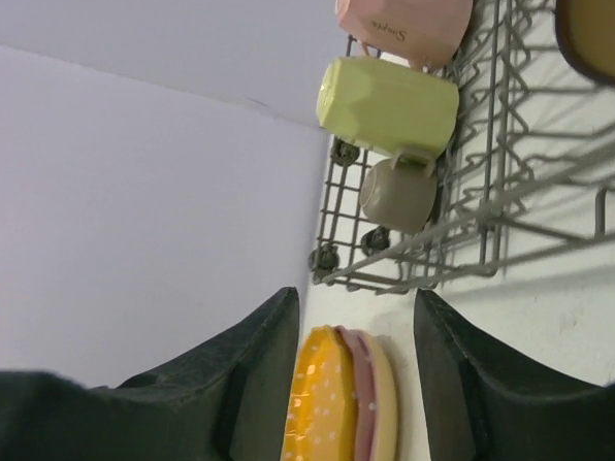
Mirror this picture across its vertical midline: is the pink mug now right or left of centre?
Left
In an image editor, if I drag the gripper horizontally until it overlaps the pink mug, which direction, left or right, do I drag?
Right
